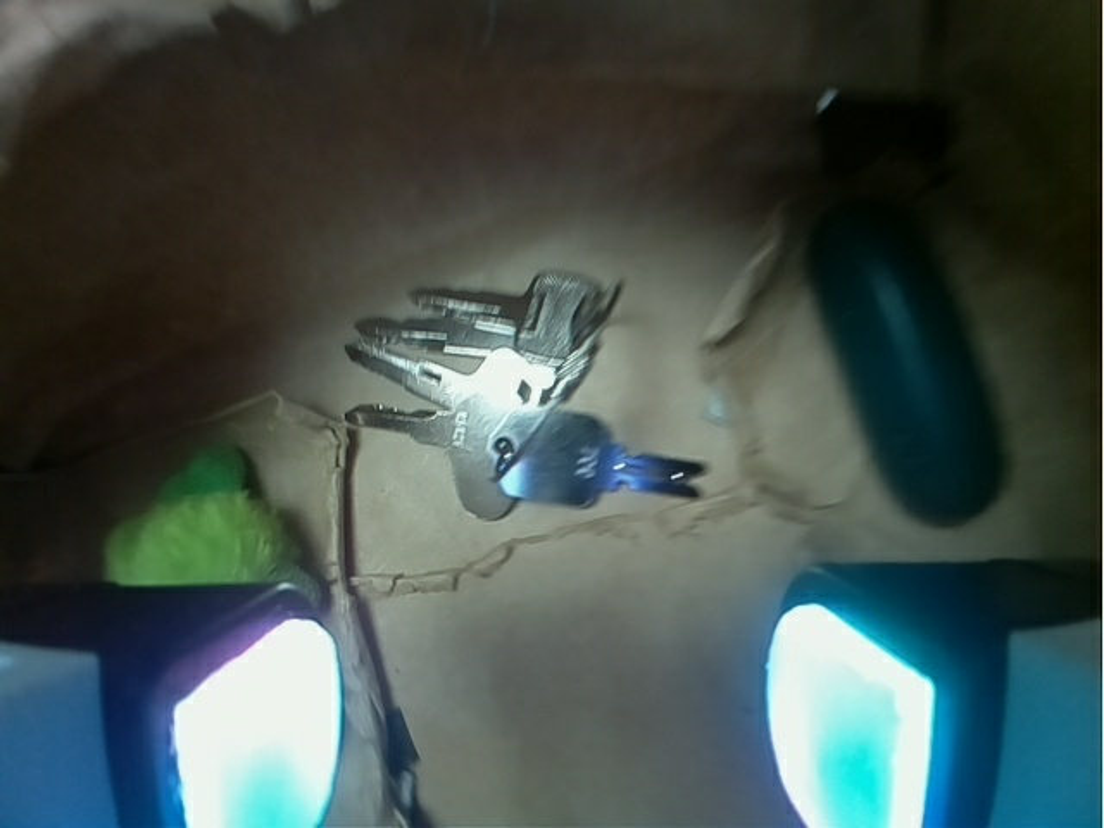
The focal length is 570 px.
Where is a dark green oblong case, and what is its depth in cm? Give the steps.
Position in the image: (906, 363)
Opposite edges: (848, 205), (966, 520)
Size in the image = √((966 - 848)² + (520 - 205)²) = 336 px
Physical size ≈ 7.4 cm
Depth = focal length × physical size / size in the image = 570 × 7.4 / 336 = 12.6 cm
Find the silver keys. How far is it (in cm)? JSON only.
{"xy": [502, 387], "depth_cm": 14.8}
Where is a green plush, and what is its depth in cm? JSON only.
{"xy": [197, 520], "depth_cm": 12.3}
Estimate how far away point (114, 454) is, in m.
0.16
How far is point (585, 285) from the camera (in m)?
0.15
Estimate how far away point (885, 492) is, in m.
0.13
